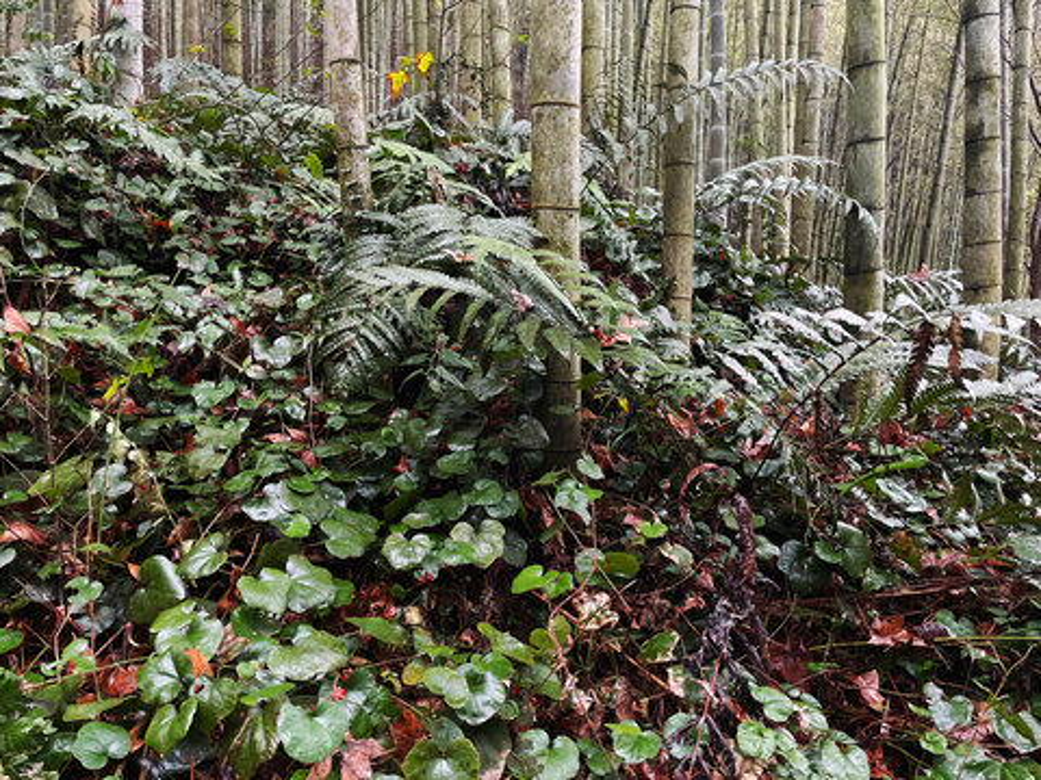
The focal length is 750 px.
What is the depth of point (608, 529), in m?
1.455
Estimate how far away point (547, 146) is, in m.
1.412
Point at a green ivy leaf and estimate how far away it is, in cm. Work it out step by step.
Pixel: (309, 657)
Edges: (267, 666), (345, 648)
Apparent span = √((345 - 267)² + (666 - 648)²) = 80 px
Real span ≈ 11.5 cm
Distance = focal length · real span / apparent span = 750 · 11.5 / 80 = 107.8 cm
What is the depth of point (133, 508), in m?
1.352
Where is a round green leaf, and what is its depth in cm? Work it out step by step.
Pixel: (311, 731)
Edges: (278, 735), (348, 724)
Apparent span = √((348 - 278)² + (735 - 724)²) = 71 px
Real span ≈ 9.4 cm
Distance = focal length · real span / apparent span = 750 · 9.4 / 71 = 99.3 cm
